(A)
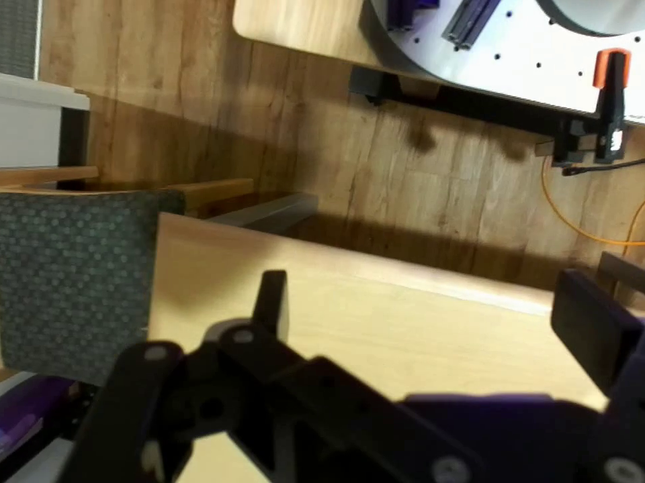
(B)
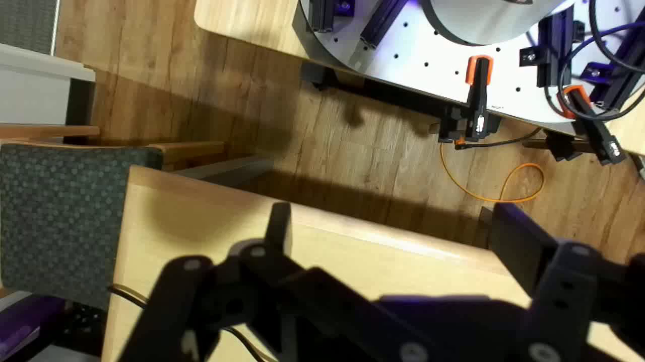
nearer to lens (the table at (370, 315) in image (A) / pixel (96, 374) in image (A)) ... the table at (370, 315) in image (A)
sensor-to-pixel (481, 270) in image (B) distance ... 56.0 centimeters
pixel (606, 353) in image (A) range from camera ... 13.0 centimeters
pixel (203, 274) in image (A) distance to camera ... 62.9 centimeters
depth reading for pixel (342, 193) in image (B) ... 127.2 centimeters
